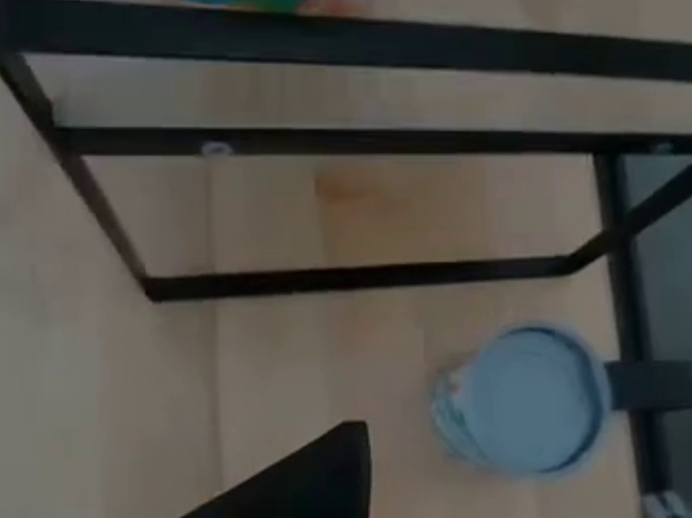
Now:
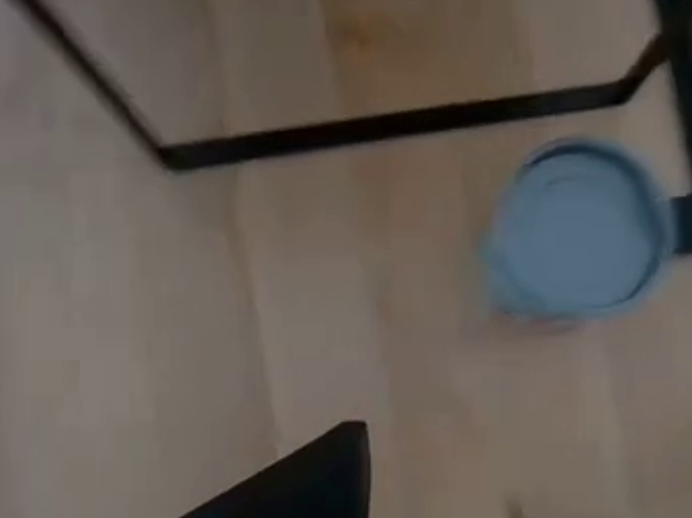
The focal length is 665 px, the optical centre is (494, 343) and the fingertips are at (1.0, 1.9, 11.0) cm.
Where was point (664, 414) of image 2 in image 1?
out of view
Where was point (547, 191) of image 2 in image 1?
[507, 363]
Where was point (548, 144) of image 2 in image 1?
[513, 323]
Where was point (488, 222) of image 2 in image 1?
[446, 374]
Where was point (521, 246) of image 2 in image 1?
[481, 410]
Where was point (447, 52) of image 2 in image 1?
[422, 217]
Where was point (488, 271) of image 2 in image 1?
[444, 419]
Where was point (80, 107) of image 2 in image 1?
[75, 232]
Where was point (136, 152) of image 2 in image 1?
[123, 279]
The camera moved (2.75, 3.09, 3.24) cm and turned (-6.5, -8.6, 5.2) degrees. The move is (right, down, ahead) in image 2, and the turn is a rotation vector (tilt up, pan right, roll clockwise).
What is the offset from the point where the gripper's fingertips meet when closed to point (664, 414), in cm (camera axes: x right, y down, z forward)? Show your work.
Same point in image 1: out of view, so can't triangulate
Depth: about 30.5 cm
Right of the camera = (x - centre x) * depth / focal length = (664 - 494) * 30.5 / 665 = 7.8 cm
Down from the camera = (y - centre y) * depth / focal length = (414 - 343) * 30.5 / 665 = 3.3 cm
From the fingertips = (right, down, depth) - fingertips = (7.8, 3.3, 30.5) - (1.0, 1.9, 11.0) = (6.8, 1.4, 19.5) cm
Between the fingers? no
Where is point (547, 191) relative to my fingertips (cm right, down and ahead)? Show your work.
Same point in image 1: (507, 363)
Lens distortion: small
Without the rotation = (507, 363) rotated by (6.5, 8.6, -5.2) degrees = (606, 281)
Parallax in y = 281 - 191 = 90 px
Pixels from centre = 281 - 343 = -62 px
Depth = (focal length * move down - pixels from centre * move ahead) / parallax = (665 * 3.09 - (-62) * 3.24) / 90 = (2054.85 - (-200.88)) / 90 = 2255.73 / 90 = 25.1 cm
Right of the camera = (x - centre x) * depth / focal length = (547 - 494) * 25.1 / 665 = 2.0 cm
Down from the camera = (y - centre y) * depth / focal length = (191 - 343) * 25.1 / 665 = -5.7 cm
From the fingertips = (right, down, depth) - fingertips = (2.0, -5.7, 25.1) - (1.0, 1.9, 11.0) = (1.0, -7.6, 14.1) cm
Between the fingers? no
